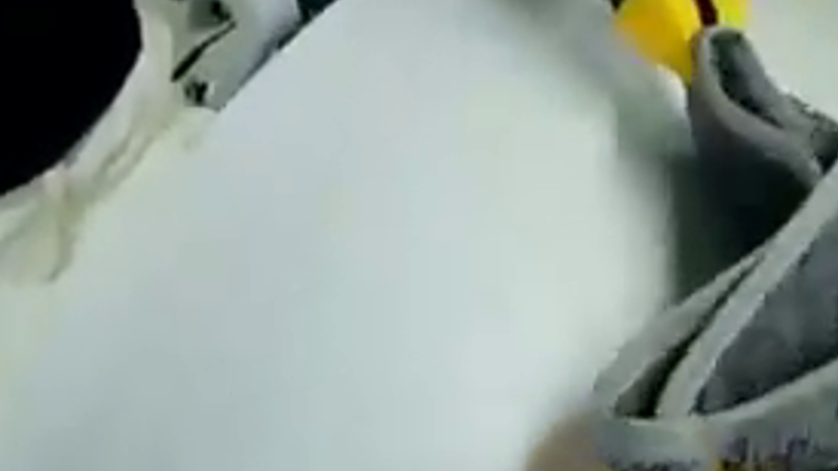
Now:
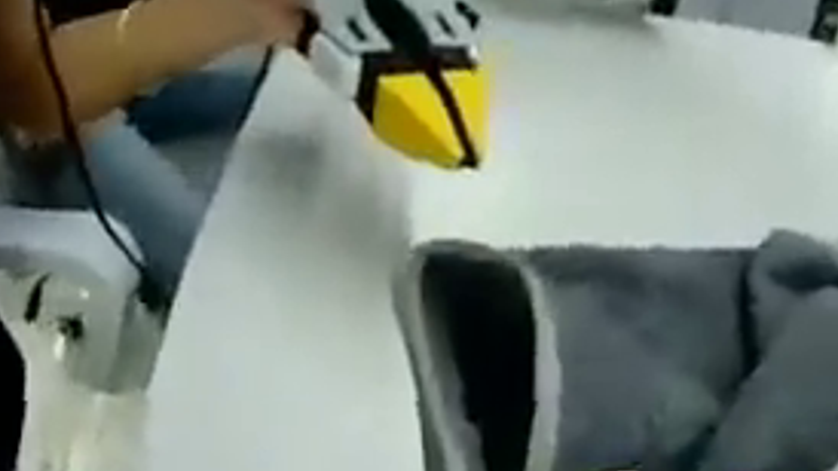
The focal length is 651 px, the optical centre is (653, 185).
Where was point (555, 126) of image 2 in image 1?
[763, 18]
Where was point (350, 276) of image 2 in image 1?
[525, 51]
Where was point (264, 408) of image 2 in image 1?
[388, 123]
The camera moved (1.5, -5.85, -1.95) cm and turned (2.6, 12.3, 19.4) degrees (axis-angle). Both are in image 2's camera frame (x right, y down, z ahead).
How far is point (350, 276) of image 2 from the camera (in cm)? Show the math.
Match in image 1: (525, 51)
Lens distortion: too large to triangulate
Depth ≈ 28.2 cm
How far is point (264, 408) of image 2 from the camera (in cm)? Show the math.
Match in image 1: (388, 123)
Lens distortion: too large to triangulate
Depth ≈ 20.4 cm
